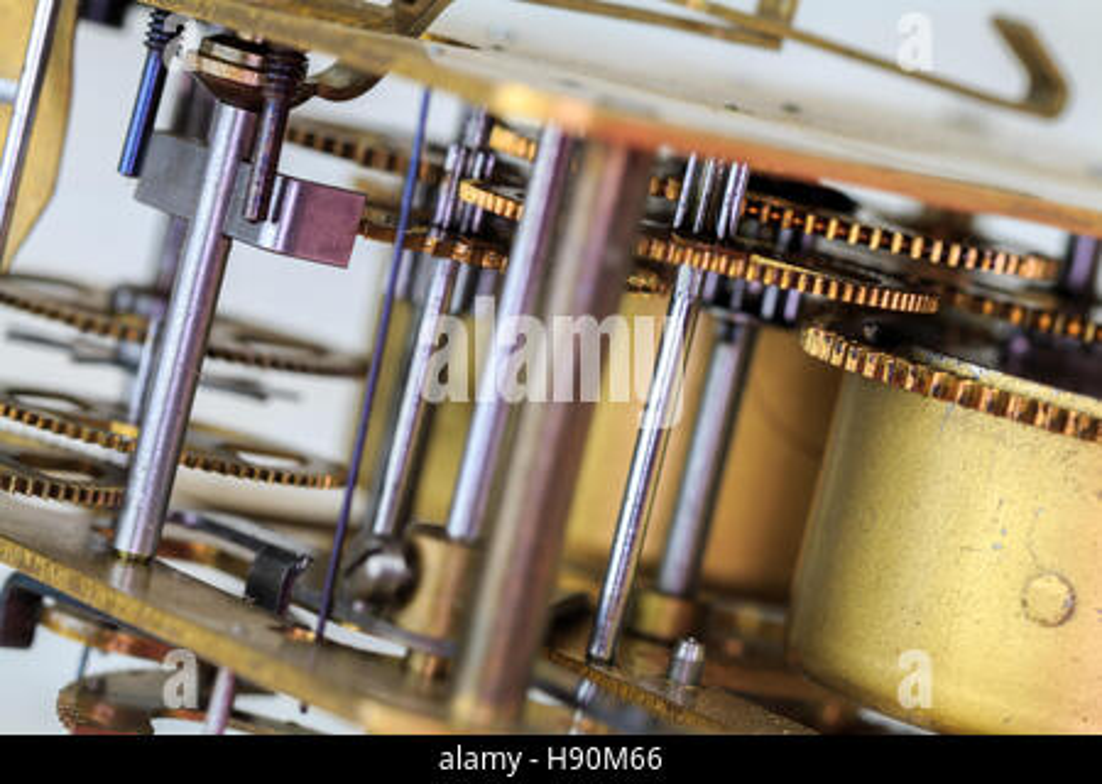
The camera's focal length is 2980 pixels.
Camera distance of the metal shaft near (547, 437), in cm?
Maybe 16.8 cm.
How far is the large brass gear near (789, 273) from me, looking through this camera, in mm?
Maybe 193 mm.
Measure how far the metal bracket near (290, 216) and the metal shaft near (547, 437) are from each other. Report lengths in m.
~0.030 m
